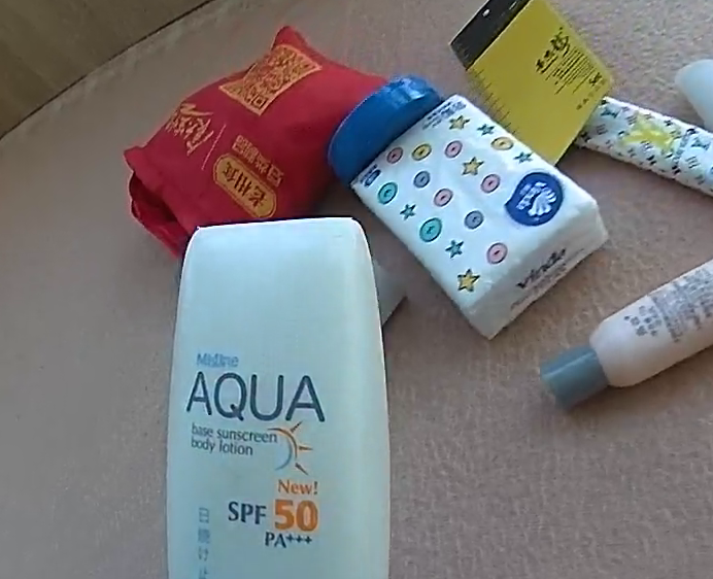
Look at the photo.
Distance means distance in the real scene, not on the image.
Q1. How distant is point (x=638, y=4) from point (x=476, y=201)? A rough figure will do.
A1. 0.14 m

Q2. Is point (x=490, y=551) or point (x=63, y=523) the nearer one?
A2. Point (x=490, y=551)

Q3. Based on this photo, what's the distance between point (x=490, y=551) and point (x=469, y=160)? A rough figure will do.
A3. 0.12 m

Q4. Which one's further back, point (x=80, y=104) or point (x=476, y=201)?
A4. Point (x=80, y=104)

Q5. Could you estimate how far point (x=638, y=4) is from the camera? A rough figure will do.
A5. 0.24 m

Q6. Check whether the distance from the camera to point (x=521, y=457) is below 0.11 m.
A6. No

